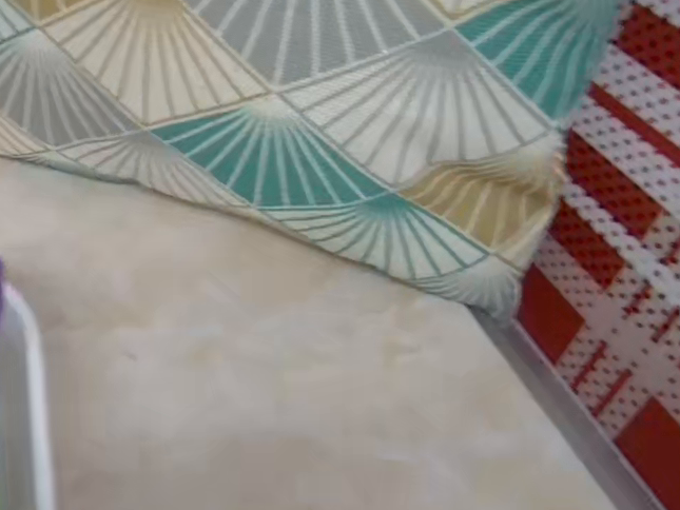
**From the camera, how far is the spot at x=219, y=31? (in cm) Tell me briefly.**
Maybe 31.8 cm.

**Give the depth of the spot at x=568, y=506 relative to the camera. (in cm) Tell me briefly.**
Around 37.0 cm.

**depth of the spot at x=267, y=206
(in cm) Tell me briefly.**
I'd say 39.6 cm.

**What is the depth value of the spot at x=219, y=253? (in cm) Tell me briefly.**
Roughly 42.5 cm from the viewpoint.

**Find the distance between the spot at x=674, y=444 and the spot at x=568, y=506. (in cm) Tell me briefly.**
Just about 9.9 cm.

